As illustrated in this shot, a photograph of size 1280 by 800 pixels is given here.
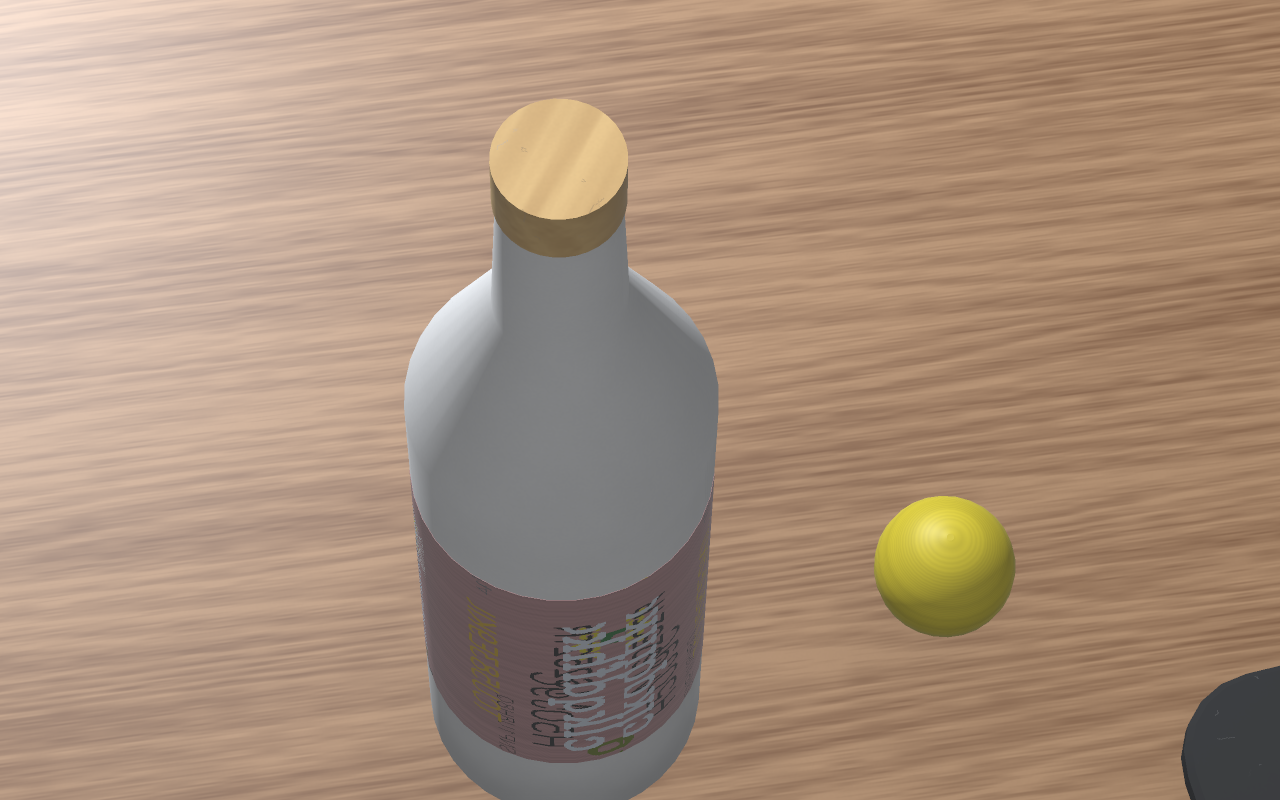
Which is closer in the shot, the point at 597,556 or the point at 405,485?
the point at 597,556

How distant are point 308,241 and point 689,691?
0.199 m

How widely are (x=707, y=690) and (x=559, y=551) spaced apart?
0.615 ft

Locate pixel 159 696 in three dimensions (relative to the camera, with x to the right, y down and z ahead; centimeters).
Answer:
(-13.6, 8.4, 112.3)

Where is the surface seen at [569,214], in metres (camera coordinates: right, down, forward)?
(-0.015, -0.040, 0.850)

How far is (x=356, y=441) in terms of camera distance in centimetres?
115.9

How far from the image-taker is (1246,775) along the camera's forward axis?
3.628 feet

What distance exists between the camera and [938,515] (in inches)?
43.66

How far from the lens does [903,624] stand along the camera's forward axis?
1.136 meters

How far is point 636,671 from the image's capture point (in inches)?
40.49

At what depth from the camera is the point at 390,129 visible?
3.956 feet

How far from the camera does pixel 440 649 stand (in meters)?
1.048

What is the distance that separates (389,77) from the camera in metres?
1.214

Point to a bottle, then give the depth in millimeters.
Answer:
[562,484], 931 millimeters

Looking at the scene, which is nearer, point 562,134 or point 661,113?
point 562,134

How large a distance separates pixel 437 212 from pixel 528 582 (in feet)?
0.821

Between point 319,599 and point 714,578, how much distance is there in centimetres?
11.3
